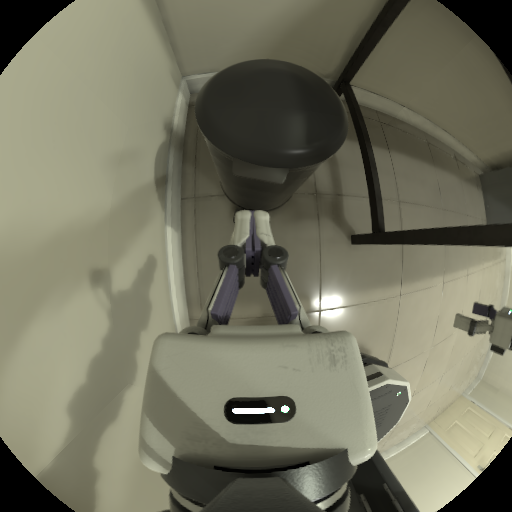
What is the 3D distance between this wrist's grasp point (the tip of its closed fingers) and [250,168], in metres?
0.14

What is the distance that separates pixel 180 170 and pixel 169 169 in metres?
0.09

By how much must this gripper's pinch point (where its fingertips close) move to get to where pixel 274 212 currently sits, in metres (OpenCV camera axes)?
(0.062, -0.123, 0.452)

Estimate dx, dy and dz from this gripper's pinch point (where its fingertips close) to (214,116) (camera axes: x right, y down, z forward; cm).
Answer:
(-5.3, -17.3, 6.7)

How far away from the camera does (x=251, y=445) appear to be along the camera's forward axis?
30 millimetres

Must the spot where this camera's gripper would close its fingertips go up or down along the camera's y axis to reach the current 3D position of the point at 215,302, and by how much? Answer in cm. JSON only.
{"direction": "down", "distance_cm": 3.6}

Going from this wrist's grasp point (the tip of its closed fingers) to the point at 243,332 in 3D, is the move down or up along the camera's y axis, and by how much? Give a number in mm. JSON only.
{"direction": "down", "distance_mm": 42}

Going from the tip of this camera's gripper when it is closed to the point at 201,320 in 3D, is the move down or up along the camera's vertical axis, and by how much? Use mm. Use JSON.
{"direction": "down", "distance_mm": 45}

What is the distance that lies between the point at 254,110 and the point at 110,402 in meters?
0.46

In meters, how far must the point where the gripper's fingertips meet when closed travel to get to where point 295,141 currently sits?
0.16

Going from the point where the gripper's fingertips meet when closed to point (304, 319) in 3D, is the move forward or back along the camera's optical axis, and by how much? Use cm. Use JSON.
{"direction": "back", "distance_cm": 5.4}

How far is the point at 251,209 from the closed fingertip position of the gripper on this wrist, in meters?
0.43

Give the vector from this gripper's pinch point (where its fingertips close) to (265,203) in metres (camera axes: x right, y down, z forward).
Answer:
(0.027, -0.115, 0.323)

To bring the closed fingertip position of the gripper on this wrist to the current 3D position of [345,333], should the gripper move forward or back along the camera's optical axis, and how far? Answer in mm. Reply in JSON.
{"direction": "back", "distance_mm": 80}

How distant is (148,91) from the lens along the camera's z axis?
0.27 m

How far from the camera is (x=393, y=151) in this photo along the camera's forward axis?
0.60 m

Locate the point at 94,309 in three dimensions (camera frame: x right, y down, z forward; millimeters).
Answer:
(-225, 75, 188)

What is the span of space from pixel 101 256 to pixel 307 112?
36.0 cm

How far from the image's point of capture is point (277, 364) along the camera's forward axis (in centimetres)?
4.8

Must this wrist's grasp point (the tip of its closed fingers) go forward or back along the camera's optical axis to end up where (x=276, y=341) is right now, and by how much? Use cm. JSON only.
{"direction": "back", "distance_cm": 8.1}
